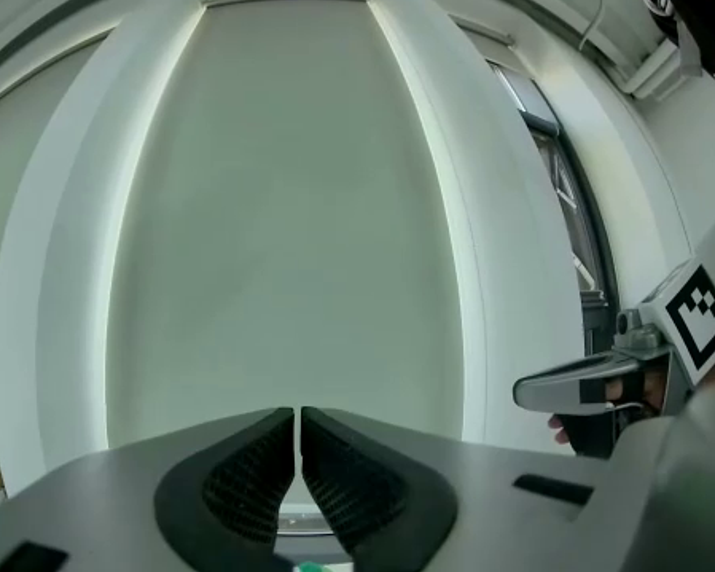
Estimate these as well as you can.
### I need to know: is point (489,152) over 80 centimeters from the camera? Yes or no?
No.

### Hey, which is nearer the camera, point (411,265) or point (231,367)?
Point (231,367).

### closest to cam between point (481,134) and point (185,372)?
Point (185,372).

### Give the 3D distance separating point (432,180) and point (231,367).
64.3 centimeters.

